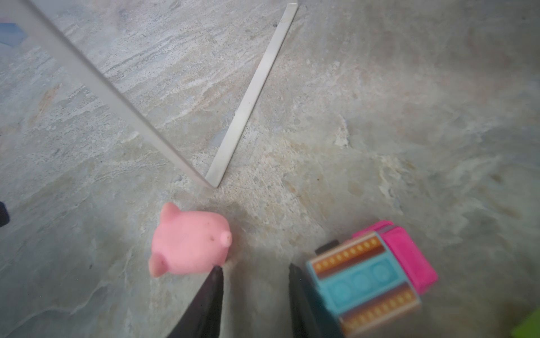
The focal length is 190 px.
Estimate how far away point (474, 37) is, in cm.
14.2
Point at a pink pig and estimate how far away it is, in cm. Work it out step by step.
Location: (192, 241)
Endpoints: (153, 237), (226, 255)
Apparent size = √((226 - 153)² + (255 - 237)²) = 75 px
True size ≈ 3.9 cm
Distance from the camera = focal length × true size / apparent size = 190 × 3.9 / 75 = 9.9 cm
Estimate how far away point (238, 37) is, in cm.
20.0
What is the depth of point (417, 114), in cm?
12.5
